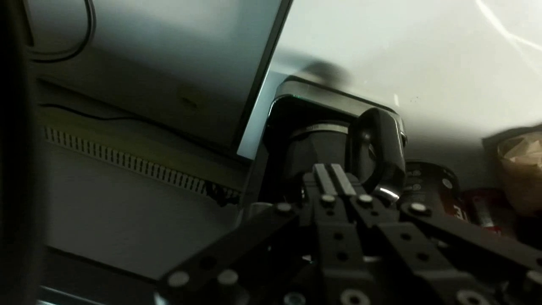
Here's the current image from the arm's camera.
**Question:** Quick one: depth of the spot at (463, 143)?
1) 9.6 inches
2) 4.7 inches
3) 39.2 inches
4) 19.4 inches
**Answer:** 4

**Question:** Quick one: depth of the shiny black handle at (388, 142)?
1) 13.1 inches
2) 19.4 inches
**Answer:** 1

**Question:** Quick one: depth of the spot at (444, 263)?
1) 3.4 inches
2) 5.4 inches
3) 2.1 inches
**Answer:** 1

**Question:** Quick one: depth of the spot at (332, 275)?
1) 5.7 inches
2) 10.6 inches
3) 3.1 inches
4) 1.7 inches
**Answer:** 3

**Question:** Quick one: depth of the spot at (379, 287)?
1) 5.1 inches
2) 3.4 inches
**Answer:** 2

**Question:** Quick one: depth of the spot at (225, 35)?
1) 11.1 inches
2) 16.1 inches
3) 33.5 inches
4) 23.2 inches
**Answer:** 4

